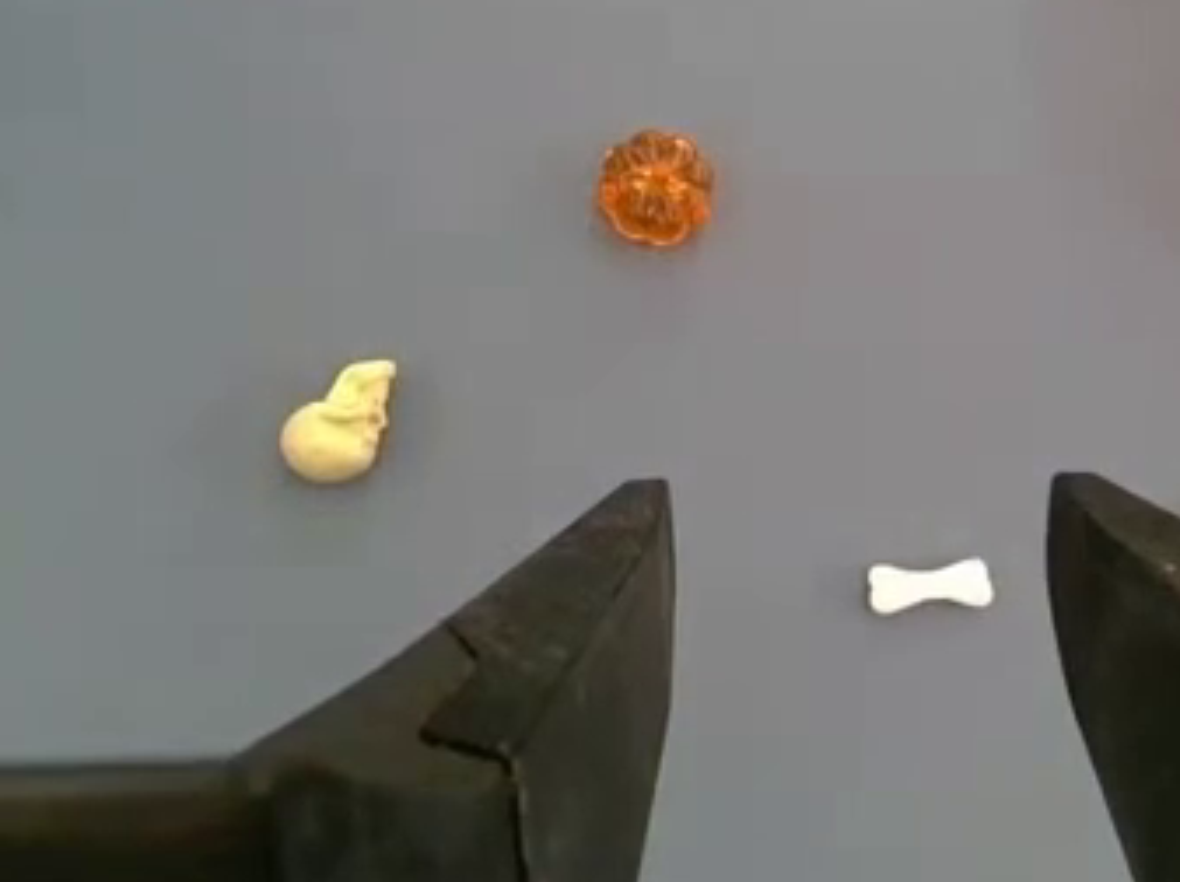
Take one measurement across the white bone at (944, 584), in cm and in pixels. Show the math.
Physical span ≈ 2.6 cm
Opposite edges: (865, 591), (991, 581)
Apparent span = √((991 − 865)² + (591 − 581)²) = 126 px
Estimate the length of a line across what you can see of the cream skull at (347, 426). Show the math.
Physical span ≈ 2.1 cm
Opposite edges: (294, 473), (389, 390)
Apparent span = √((389 − 294)² + (473 − 390)²) = 126 px
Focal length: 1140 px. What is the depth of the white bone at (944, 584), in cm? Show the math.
Distance = focal length × physical span / apparent span = 1140 × 2.6 / 126 = 23.5 cm
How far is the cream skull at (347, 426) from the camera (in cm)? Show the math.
Distance = focal length × physical span / apparent span = 1140 × 2.1 / 126 = 19.0 cm
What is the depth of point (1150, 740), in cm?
8.4
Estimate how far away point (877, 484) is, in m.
0.229
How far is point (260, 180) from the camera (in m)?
0.217
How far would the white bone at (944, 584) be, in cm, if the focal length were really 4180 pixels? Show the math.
Distance = focal length × physical span / apparent span = 4180 × 2.6 / 126 = 86.3 cm
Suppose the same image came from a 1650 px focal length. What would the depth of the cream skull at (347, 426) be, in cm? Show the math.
Distance = focal length × physical span / apparent span = 1650 × 2.1 / 126 = 27.5 cm
